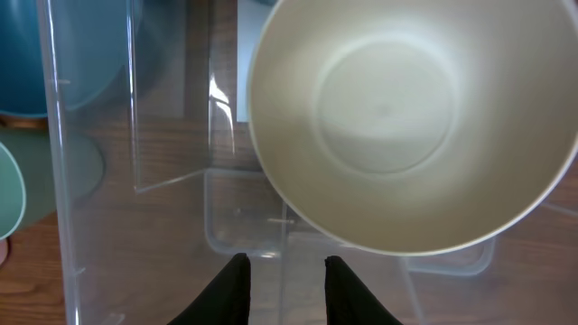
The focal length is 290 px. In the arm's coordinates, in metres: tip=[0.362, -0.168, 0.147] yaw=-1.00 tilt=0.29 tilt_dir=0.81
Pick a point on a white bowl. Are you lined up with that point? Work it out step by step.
White bowl: at (412, 94)
Where the gripper would land: (298, 195)
Offset right in the image ~ 0.079 m
Offset up in the image ~ 0.064 m
Image right, in the arm's axes = (cos(yaw), sin(yaw)) = (cos(-1.00), sin(-1.00)) = (0.540, -0.841)
Image up, in the arm's axes = (-sin(yaw), cos(yaw)) = (0.841, 0.540)
Move = offset right * image right + offset up * image up = 0.079 * (0.540, -0.841) + 0.064 * (0.841, 0.540) = (0.096, -0.032) m
New position = tip + move = (0.362, -0.168) + (0.096, -0.032) = (0.458, -0.200) m
Length of the move = sqrt(0.096**2 + (-0.032)**2) = 0.101 m
Lined up (within 0.02 m)? 0.101 >= 0.02, so no
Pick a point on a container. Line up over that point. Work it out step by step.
Container: at (183, 208)
Where the gripper would land: (298, 195)
Offset right in the image ~ -0.105 m
Offset up in the image ~ -0.036 m
Image right, in the arm's axes = (cos(yaw), sin(yaw)) = (cos(-1.00), sin(-1.00)) = (0.540, -0.841)
Image up, in the arm's axes = (-sin(yaw), cos(yaw)) = (0.841, 0.540)
Move = offset right * image right + offset up * image up = -0.105 * (0.540, -0.841) + (-0.036) * (0.841, 0.540) = (-0.087, 0.069) m
New position = tip + move = (0.362, -0.168) + (-0.087, 0.069) = (0.275, -0.099) m
Length of the move = sqrt((-0.087)**2 + 0.069**2) = 0.111 m
Lined up already (within 0.02 m)? 0.111 >= 0.02, so no
